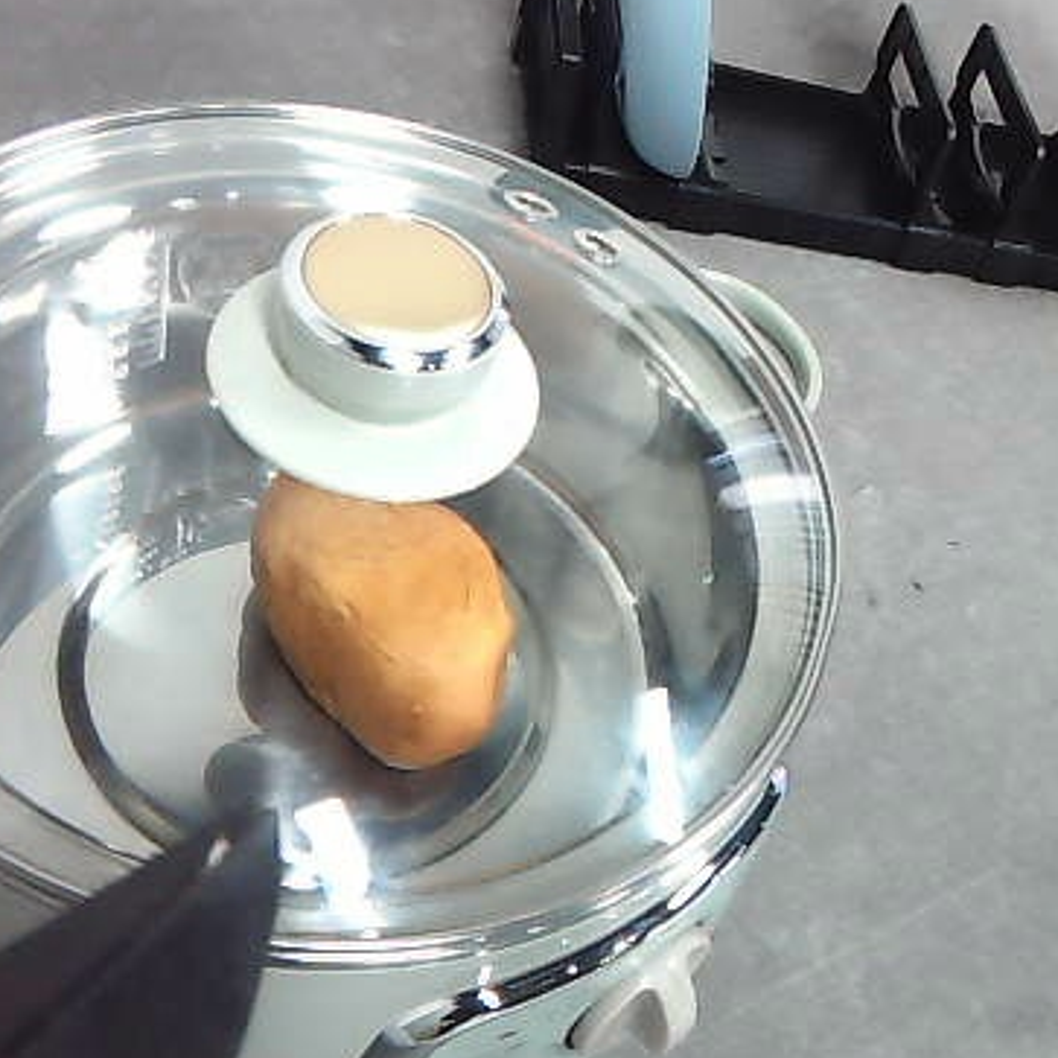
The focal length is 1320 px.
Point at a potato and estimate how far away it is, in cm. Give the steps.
Pixel: (386, 607)
Endpoints: (263, 606), (506, 653)
Size in pixels = sqrt((506 - 263)^2 + (653 - 606)^2) = 248 px
Physical size: about 6.7 cm
Depth = focal length * physical size / size in pixels = 1320 * 6.7 / 248 = 35.7 cm
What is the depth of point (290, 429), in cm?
27.1
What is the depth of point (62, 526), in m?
0.371
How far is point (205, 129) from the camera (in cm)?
35.6
